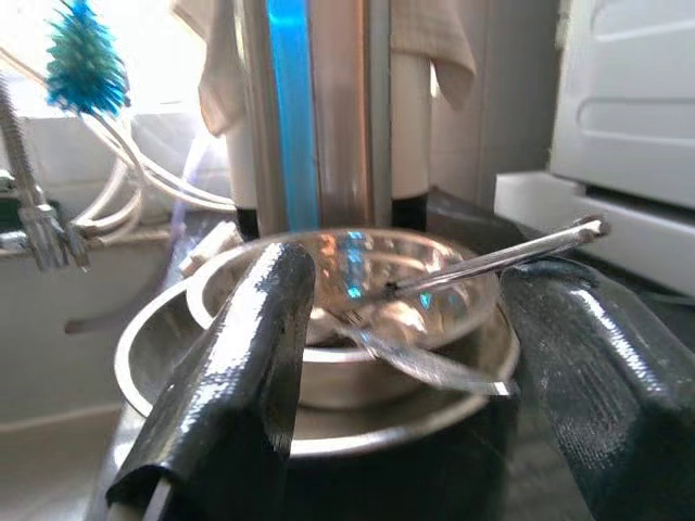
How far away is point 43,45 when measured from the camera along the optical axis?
34.2 centimetres

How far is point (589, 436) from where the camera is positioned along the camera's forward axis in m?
0.067

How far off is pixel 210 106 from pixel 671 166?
389mm

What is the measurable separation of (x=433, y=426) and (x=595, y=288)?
0.089 m

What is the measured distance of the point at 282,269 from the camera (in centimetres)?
8.3

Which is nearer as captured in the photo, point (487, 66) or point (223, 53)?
point (223, 53)

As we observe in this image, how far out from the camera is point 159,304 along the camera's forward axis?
235 mm

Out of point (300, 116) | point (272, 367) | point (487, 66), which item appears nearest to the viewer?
point (272, 367)

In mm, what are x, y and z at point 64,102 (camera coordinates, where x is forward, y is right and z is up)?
(349, -232, 120)

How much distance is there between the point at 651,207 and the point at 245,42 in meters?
0.359

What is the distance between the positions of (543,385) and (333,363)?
9.9 centimetres

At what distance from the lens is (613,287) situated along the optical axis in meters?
0.072

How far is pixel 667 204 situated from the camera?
1.210 ft

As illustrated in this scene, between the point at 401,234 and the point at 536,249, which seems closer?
the point at 536,249

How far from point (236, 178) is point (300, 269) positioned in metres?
0.364

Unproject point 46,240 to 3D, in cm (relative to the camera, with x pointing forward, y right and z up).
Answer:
(35.7, -25.3, 0.9)

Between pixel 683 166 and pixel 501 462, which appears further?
pixel 683 166

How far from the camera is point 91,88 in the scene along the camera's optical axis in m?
0.351

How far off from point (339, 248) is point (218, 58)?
8.97 inches

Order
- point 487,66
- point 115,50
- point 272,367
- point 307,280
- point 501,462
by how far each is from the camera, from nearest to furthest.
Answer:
point 272,367 < point 307,280 < point 501,462 < point 115,50 < point 487,66

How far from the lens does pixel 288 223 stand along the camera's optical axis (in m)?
0.336

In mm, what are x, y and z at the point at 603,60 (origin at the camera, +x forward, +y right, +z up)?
(399, 232, 176)

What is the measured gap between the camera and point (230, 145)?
0.411 m
